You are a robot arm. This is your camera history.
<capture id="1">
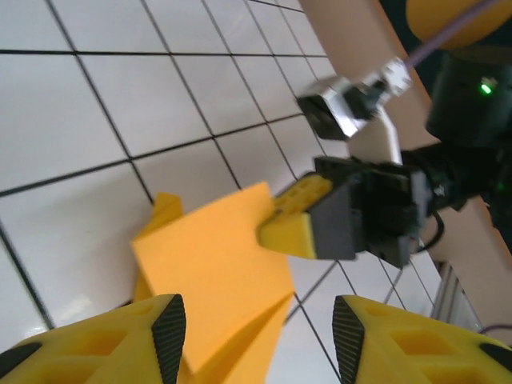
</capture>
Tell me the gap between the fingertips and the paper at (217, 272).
11.8 cm.
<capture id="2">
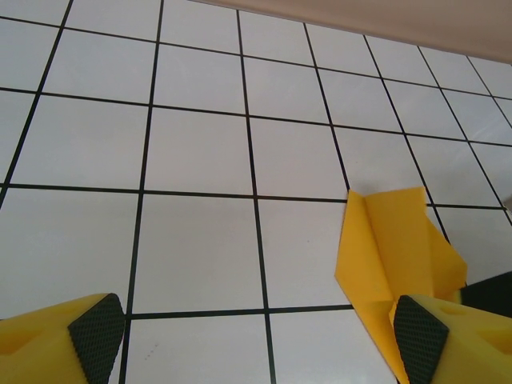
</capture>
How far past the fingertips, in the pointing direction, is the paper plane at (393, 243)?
16.2 cm.
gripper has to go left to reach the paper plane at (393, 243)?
No.
